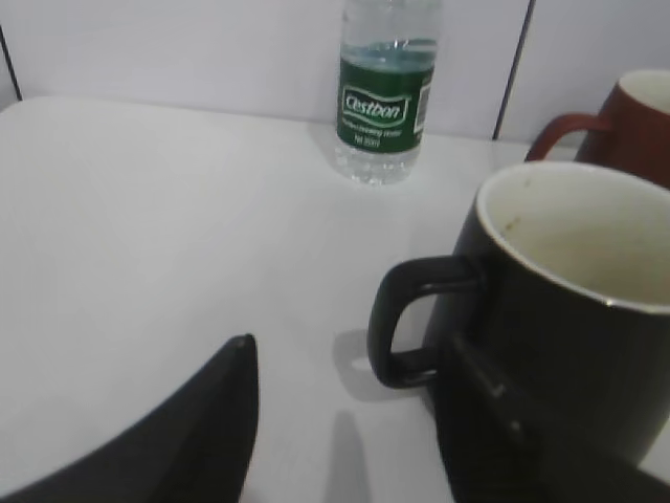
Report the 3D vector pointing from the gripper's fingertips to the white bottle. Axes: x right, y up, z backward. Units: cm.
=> (2.9, 14.8, -17.7)
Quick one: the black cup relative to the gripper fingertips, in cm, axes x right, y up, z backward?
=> (6.0, 2.1, -2.9)
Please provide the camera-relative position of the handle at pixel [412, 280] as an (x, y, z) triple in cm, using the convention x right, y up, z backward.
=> (2.5, -1.5, -16.6)
